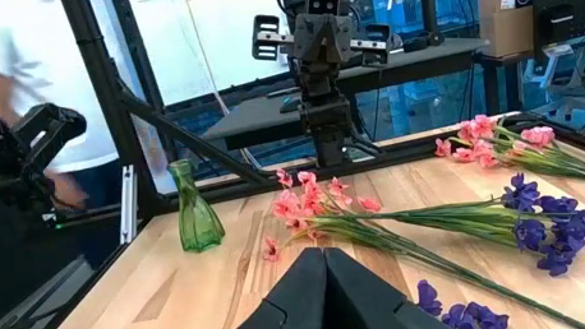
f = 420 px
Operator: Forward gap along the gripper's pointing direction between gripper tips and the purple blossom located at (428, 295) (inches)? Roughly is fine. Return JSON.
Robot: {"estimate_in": 8}
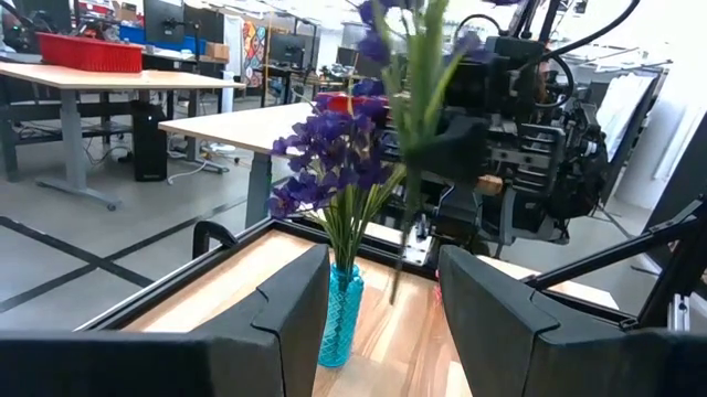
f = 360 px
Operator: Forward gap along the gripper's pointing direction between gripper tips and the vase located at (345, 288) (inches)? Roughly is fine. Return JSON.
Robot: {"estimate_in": 10}
